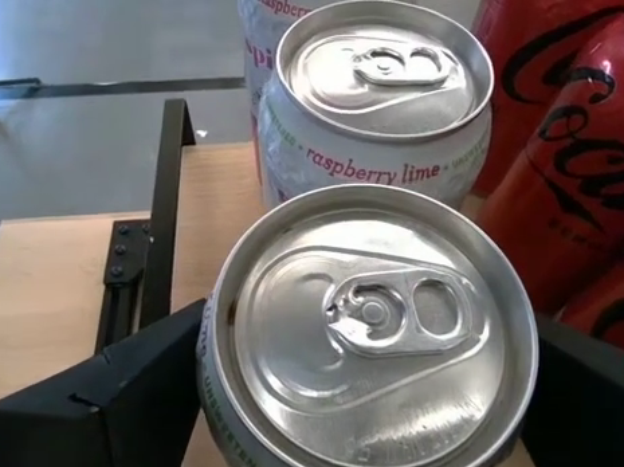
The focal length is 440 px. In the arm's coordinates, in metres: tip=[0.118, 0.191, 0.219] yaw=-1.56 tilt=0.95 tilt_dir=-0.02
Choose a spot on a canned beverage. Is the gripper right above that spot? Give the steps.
Canned beverage: pixel (373, 322)
Going straight down, the gripper lands at: (355, 321)
Error right in the picture ~ -0.001 m
Error up in the picture ~ -0.014 m
Picture right, in the arm's axes = (cos(yaw), sin(yaw)) = (cos(-1.56), sin(-1.56)) = (0.011, -1.000)
Picture up, in the arm's axes = (-sin(yaw), cos(yaw)) = (1.000, 0.011)
Move = error right * picture right + error up * picture up = -0.001 * (0.011, -1.000) + (-0.014) * (1.000, 0.011) = (-0.014, 0.001) m
Target = tip + move = (0.118, 0.191) + (-0.014, 0.001) = (0.104, 0.192) m
Length of the move = sqrt((-0.014)**2 + 0.001**2) = 0.014 m
Lined up (within 0.02 m)? 0.014 < 0.02, so yes
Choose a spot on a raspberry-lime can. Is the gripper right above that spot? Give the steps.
Raspberry-lime can: pixel (373, 81)
Going straight down, the gripper lands at: (355, 321)
Error right in the picture ~ 0.004 m
Error up in the picture ~ 0.050 m
Picture right, in the arm's axes = (cos(yaw), sin(yaw)) = (cos(-1.56), sin(-1.56)) = (0.011, -1.000)
Picture up, in the arm's axes = (-sin(yaw), cos(yaw)) = (1.000, 0.011)
Move = error right * picture right + error up * picture up = 0.004 * (0.011, -1.000) + 0.050 * (1.000, 0.011) = (0.050, -0.003) m
Target = tip + move = (0.118, 0.191) + (0.050, -0.003) = (0.168, 0.188) m
Length of the move = sqrt(0.050**2 + (-0.003)**2) = 0.050 m
Lined up (within 0.02 m)? 0.050 >= 0.02, so no
